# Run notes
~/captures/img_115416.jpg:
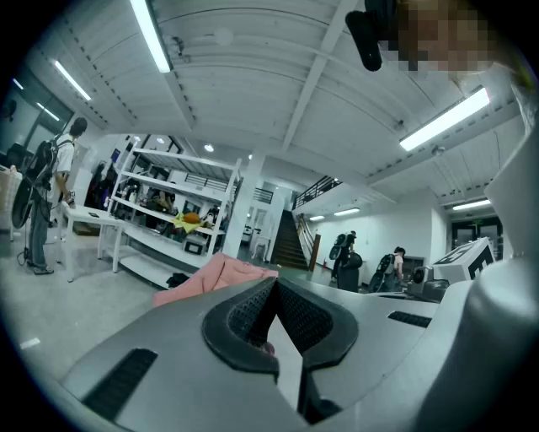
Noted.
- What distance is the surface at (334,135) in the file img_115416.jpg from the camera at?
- 170 cm
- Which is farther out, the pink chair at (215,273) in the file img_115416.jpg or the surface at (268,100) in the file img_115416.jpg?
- The surface at (268,100) in the file img_115416.jpg
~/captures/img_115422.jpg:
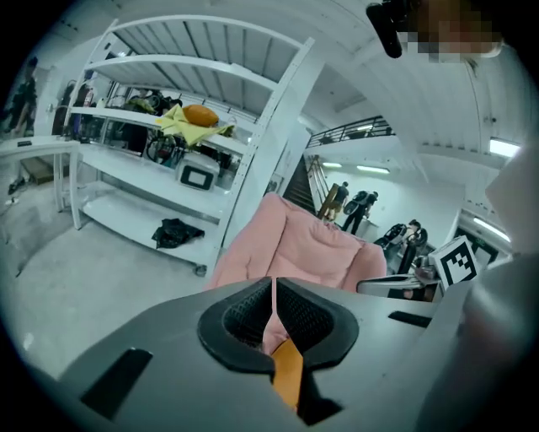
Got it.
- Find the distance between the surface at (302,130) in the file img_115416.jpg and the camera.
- 180 cm
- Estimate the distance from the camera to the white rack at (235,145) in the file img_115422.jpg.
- 62 cm
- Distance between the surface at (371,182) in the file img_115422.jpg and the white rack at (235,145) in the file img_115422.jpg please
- 455 cm
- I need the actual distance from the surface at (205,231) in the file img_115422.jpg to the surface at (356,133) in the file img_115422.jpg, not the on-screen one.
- 501 cm
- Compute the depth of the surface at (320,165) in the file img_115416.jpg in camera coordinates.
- 232 cm
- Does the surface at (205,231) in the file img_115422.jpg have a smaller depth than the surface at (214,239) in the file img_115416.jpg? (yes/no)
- Yes
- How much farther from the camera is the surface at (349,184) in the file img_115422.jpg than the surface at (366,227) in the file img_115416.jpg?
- 84 cm
